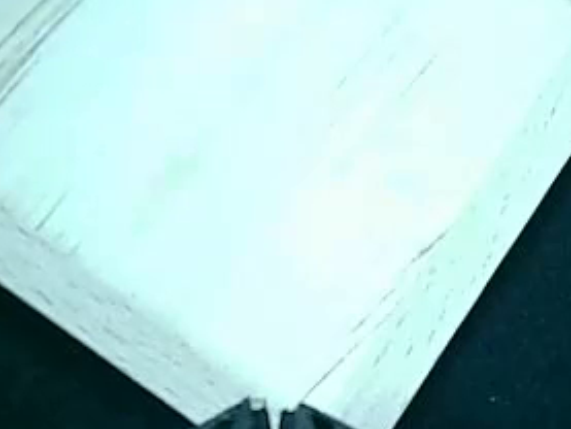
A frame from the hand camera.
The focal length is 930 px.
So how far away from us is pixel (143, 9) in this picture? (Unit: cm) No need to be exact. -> 17
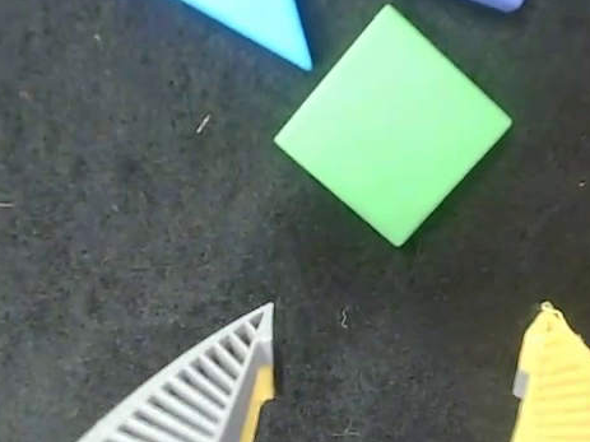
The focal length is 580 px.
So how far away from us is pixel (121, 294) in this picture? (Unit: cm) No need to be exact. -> 14
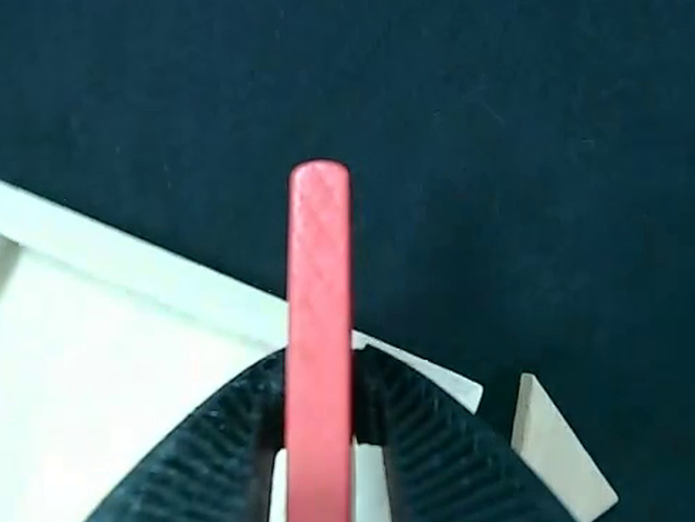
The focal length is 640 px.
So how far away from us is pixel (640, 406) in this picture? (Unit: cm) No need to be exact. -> 16
